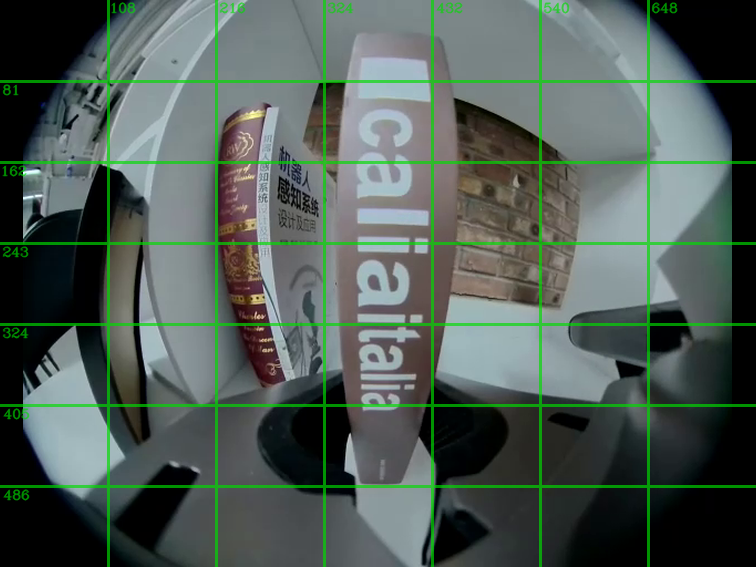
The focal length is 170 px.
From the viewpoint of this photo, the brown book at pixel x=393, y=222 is 4.7 centimeters away.
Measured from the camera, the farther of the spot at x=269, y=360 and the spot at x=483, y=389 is the spot at x=269, y=360.
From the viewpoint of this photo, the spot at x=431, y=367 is 6.1 centimeters away.
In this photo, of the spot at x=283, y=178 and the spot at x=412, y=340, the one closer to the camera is the spot at x=412, y=340.
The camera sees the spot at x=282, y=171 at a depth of 10.6 centimeters.
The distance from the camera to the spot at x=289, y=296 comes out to 13.1 centimeters.
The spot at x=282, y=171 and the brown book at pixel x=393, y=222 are 12.1 centimeters apart.
